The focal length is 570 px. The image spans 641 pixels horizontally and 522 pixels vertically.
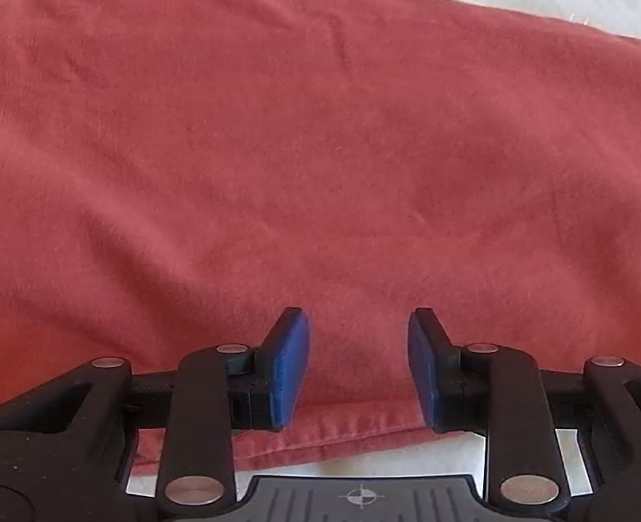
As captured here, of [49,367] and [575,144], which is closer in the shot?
[49,367]

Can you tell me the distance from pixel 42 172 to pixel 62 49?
62 mm

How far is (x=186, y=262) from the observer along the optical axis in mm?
201

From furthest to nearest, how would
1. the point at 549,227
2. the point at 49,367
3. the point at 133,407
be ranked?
the point at 549,227 → the point at 49,367 → the point at 133,407

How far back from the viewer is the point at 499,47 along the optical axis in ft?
0.777

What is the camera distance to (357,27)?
0.236 metres

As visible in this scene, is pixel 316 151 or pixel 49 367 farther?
pixel 316 151

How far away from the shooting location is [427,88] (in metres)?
0.228

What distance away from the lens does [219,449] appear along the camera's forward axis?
0.245ft

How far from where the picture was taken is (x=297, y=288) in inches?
7.86

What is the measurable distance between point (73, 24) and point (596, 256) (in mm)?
249

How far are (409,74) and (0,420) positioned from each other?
205 millimetres

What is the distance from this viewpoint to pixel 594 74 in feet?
0.760

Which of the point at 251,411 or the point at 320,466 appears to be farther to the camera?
the point at 320,466

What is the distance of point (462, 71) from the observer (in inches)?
9.13

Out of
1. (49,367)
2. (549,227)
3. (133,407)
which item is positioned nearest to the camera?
(133,407)

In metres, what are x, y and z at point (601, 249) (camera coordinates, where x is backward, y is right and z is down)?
(-0.210, 0.113, -0.003)

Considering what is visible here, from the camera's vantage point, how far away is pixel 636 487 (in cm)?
5.9

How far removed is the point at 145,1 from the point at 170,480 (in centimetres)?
22.6

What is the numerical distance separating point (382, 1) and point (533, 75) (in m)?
0.079

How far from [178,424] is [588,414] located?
6.8 centimetres

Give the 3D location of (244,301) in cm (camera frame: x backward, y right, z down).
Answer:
(-19.7, -2.7, 1.4)

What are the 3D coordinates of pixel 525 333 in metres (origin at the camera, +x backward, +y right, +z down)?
(-0.201, 0.076, 0.028)
